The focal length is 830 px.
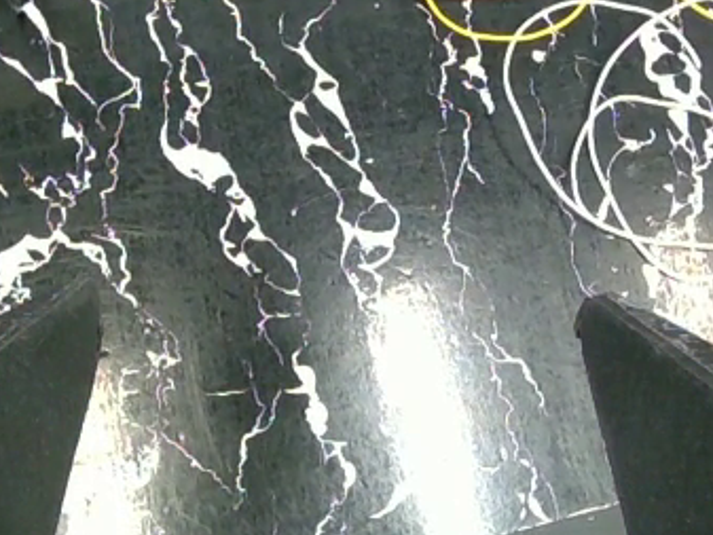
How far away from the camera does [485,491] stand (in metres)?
0.346

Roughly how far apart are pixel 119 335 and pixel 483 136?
174 millimetres

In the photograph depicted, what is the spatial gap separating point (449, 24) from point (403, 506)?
0.204 meters

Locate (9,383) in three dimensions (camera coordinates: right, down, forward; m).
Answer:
(-0.045, 0.015, 0.107)

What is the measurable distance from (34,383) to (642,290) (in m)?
0.298

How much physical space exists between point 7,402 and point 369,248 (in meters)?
0.248

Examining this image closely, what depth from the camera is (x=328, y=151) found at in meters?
0.350

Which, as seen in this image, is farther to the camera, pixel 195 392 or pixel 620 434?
pixel 195 392

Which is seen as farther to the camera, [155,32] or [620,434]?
[155,32]

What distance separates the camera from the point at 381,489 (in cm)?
34.1

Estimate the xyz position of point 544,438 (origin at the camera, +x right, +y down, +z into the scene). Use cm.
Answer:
(7.9, 7.1, 35.1)

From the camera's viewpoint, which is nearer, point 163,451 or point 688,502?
point 688,502

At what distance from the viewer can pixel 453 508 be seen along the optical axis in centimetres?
34.4

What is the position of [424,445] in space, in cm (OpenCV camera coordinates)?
(2.8, 7.2, 34.4)

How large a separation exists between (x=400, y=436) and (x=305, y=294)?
70 mm

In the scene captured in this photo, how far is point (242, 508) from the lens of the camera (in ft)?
1.093

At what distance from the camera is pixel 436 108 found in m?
0.357

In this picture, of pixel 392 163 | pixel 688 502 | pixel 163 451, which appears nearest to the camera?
pixel 688 502

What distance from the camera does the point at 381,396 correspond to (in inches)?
13.53

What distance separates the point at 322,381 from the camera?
0.341m

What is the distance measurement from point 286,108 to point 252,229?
0.054m

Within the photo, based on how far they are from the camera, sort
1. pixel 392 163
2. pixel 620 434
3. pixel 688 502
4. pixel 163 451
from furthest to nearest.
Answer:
pixel 392 163 > pixel 163 451 > pixel 620 434 > pixel 688 502

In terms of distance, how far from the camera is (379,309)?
1.138 ft
